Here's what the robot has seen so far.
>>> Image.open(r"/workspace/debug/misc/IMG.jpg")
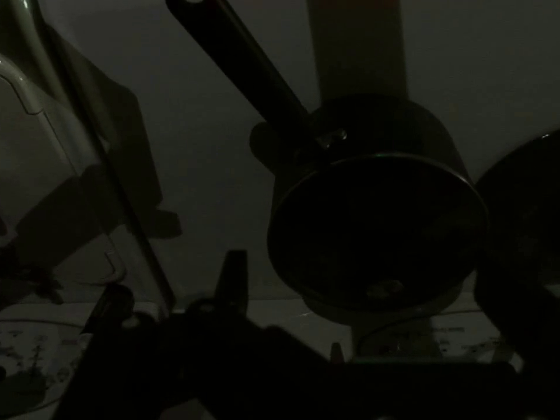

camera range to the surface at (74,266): 0.594 metres.
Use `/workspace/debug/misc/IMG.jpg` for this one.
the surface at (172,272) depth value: 0.602 metres.
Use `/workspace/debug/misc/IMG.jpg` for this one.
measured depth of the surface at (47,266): 0.599 metres.
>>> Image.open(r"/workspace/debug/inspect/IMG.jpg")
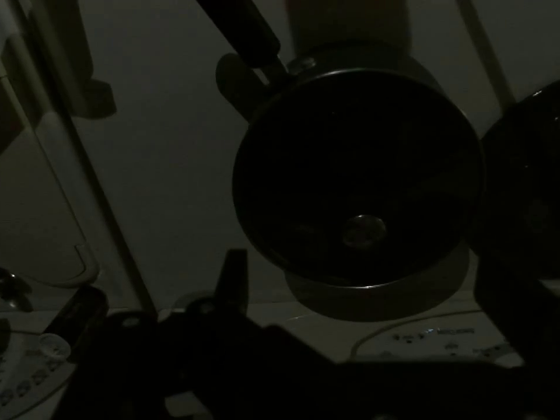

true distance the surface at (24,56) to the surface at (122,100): 0.095 metres.
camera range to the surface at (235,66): 0.400 metres.
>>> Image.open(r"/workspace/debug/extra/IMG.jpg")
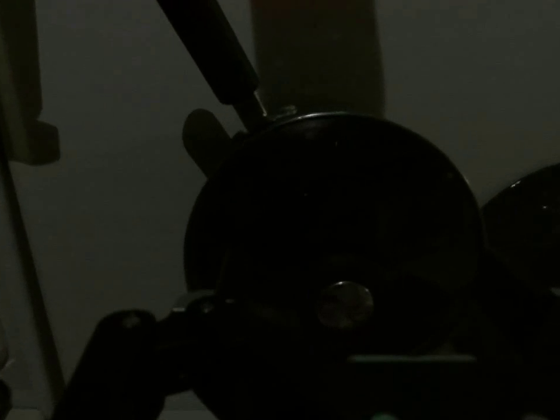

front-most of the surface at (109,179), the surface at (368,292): The surface at (368,292).
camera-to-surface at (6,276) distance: 0.418 metres.
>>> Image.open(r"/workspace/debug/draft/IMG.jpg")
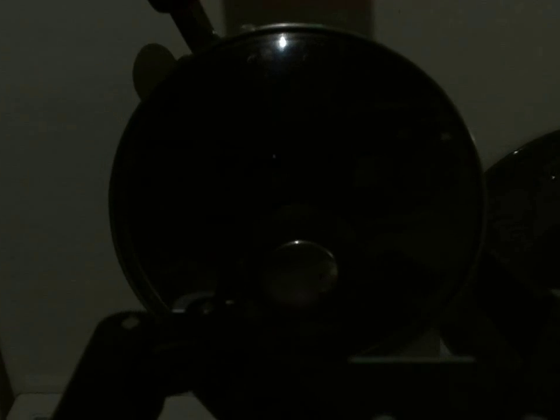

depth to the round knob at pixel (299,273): 0.174 metres.
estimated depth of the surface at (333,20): 0.295 metres.
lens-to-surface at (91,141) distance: 0.332 metres.
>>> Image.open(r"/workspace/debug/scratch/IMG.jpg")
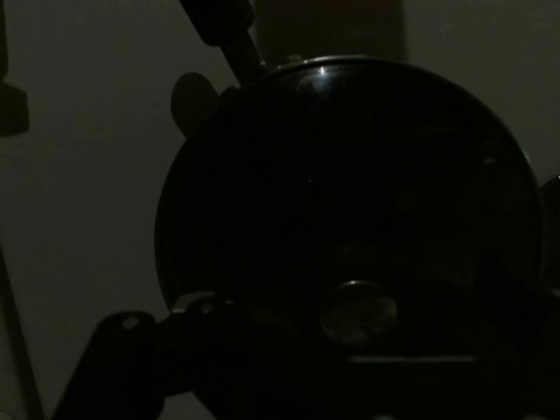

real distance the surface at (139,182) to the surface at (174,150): 0.040 metres.
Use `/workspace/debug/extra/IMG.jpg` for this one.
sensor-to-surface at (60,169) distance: 0.386 metres.
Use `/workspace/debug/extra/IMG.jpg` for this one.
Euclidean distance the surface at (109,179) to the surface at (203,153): 0.090 metres.
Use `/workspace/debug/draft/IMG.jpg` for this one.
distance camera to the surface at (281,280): 0.176 metres.
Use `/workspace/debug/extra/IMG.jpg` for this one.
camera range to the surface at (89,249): 0.409 metres.
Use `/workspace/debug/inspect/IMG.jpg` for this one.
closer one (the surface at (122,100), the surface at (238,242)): The surface at (122,100).
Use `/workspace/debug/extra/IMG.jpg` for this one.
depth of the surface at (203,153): 0.375 metres.
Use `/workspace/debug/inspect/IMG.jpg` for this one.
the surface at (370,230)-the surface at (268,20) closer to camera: The surface at (370,230).
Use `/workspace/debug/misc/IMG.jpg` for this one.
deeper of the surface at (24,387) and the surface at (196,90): The surface at (24,387).
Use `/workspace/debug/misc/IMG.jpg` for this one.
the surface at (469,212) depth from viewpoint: 0.335 metres.
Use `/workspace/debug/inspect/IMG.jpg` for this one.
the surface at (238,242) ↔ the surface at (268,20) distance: 0.250 metres.
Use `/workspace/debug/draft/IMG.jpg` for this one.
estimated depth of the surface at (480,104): 0.309 metres.
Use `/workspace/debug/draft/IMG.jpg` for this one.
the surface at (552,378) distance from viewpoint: 0.079 metres.
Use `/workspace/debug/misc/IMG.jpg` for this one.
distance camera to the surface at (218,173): 0.484 metres.
